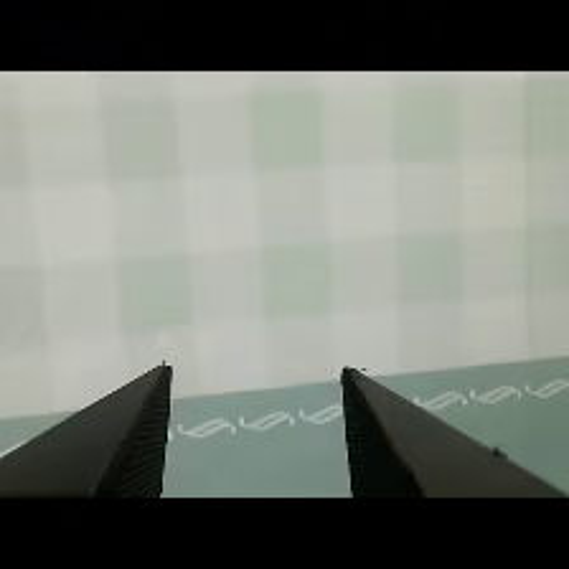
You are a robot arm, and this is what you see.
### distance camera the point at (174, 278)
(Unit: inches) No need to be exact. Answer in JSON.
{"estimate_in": 13}

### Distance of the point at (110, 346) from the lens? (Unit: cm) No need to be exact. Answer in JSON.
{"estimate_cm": 33}

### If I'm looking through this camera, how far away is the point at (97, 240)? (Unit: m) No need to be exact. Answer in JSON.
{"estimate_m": 0.32}

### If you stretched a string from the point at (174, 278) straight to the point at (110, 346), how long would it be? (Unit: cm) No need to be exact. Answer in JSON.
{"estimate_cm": 5}

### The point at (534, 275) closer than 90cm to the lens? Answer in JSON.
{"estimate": true}

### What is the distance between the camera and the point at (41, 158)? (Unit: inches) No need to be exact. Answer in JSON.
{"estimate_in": 12}

